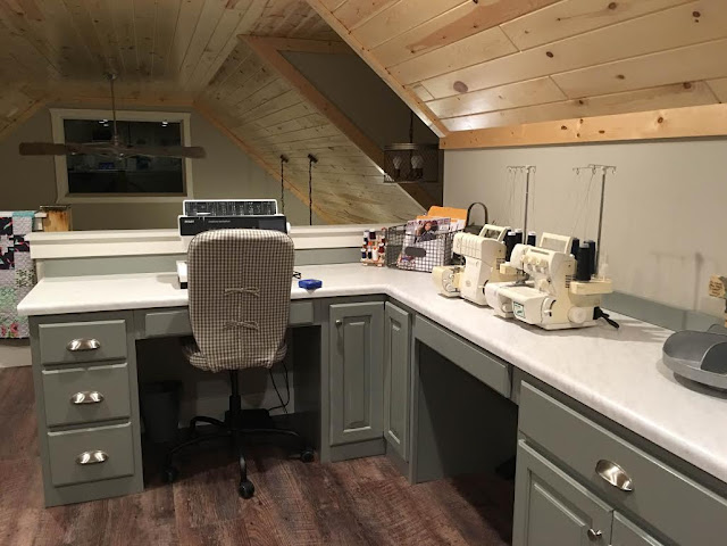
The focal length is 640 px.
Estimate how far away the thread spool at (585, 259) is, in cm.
201.4
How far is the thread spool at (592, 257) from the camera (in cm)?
202.5
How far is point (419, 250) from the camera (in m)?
3.09
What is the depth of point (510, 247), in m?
2.35
